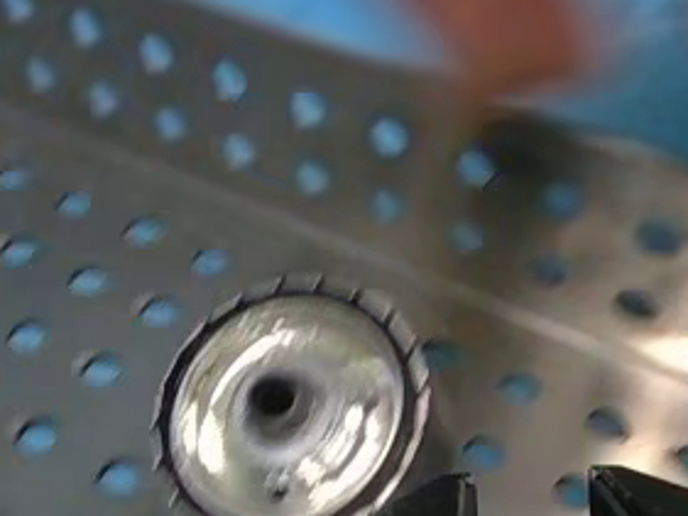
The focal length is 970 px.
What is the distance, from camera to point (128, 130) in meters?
0.219

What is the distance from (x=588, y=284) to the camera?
0.177 meters

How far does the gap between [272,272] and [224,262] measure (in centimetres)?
1.0

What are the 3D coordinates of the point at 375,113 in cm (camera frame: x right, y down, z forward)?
(0.7, -2.8, 19.7)

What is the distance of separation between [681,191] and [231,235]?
8.8 cm

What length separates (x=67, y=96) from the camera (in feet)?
0.742

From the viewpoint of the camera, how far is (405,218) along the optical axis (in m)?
0.193

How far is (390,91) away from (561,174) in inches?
1.53

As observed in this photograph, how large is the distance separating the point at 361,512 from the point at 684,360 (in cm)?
7.3

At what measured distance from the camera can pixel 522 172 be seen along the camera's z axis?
7.24 inches

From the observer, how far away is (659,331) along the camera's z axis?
0.565 ft

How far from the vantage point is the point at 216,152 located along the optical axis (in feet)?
0.691

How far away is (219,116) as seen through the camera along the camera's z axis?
21.2 cm

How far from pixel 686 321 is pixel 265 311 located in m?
0.076

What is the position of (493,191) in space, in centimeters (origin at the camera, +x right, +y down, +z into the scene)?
(2.9, -1.2, 18.7)

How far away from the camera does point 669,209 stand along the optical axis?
172 millimetres

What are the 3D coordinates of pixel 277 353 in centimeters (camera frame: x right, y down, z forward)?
(-1.0, 1.5, 14.8)

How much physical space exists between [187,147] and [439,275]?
0.205 ft
